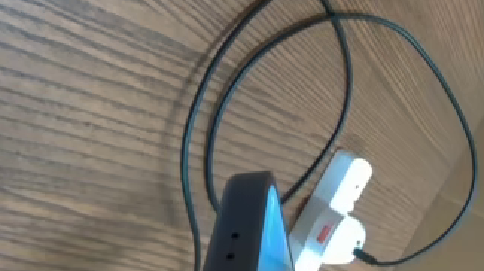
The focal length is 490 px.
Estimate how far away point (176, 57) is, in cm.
29.2
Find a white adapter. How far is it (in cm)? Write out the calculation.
Position in the image: (328, 236)
Opposite edges: (303, 211), (363, 245)
Apparent size = sqrt((363 - 303)^2 + (245 - 211)^2) = 69 px
True size: about 6.9 cm
Depth = focal length * true size / apparent size = 490 * 6.9 / 69 = 49.0 cm
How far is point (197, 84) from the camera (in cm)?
31.5
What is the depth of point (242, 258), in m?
0.072
